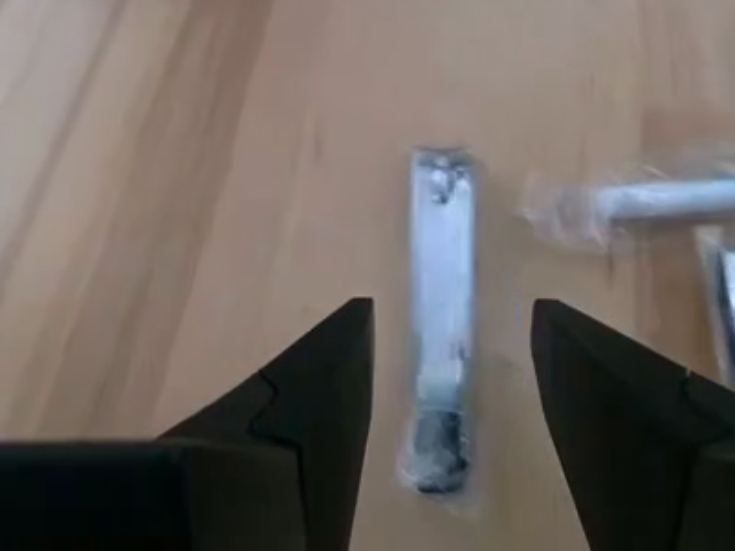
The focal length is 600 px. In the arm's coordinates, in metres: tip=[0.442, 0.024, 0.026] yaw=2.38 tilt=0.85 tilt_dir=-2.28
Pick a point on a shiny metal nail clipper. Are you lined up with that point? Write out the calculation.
Shiny metal nail clipper: at (437, 462)
Where the gripper would land, going straight down: (455, 367)
Gap right in the image ≈ -0.004 m
Gap up in the image ≈ -0.019 m
Image right, in the arm's axes = (cos(yaw), sin(yaw)) = (cos(2.38), sin(2.38)) = (-0.724, 0.690)
Image up, in the arm's axes = (-sin(yaw), cos(yaw)) = (-0.690, -0.724)
Move = gap right · image right + gap up · image up = -0.004 · (-0.724, 0.690) + (-0.019) · (-0.690, -0.724) = (0.016, 0.011) m
New position = tip + move = (0.442, 0.024) + (0.016, 0.011) = (0.458, 0.035) m
Distance to move = √(0.016² + 0.011²) = 0.019 m
Lined up (within 0.02 m)? 0.019 < 0.02, so yes
